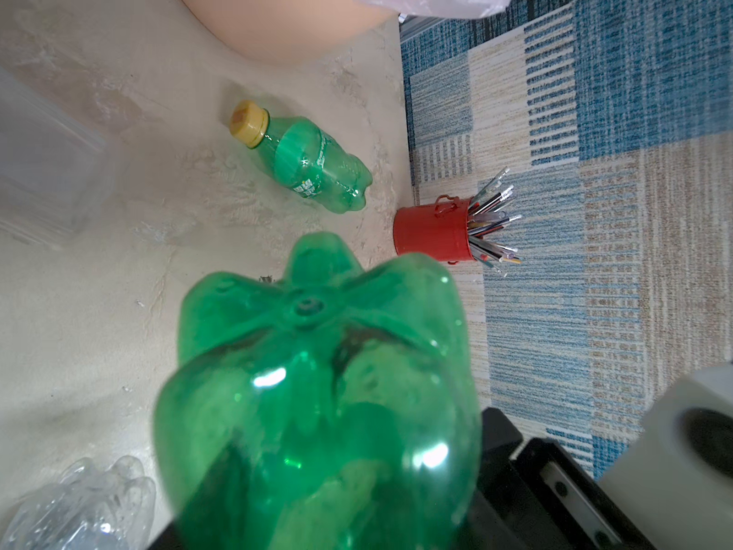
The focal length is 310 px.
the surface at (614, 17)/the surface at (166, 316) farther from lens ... surface at (614, 17)
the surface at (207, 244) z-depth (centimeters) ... 24
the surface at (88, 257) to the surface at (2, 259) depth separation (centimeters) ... 3
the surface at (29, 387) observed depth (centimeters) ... 15
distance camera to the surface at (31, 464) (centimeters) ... 15
